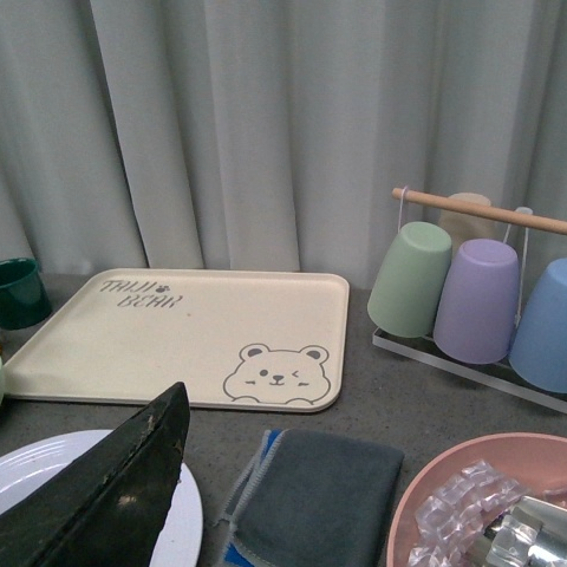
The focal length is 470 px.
Suppose the cup rack near (x=543, y=222) moved straight down the image without any sideways drift. Would it end up in the left half of the frame?
(a) no
(b) yes
(a)
A puck slides from the pink bowl near (x=499, y=507) horizontally toward the right border of the image. Will it go over the image's central vertical line?
(a) no
(b) yes
(a)
Which side of the image centre is crowded by the cup rack near (x=543, y=222), left or right?
(a) right
(b) left
(a)
To bring the pink bowl near (x=499, y=507) to the middle of the view, should the viewport pan left or right?
(a) right
(b) left
(a)
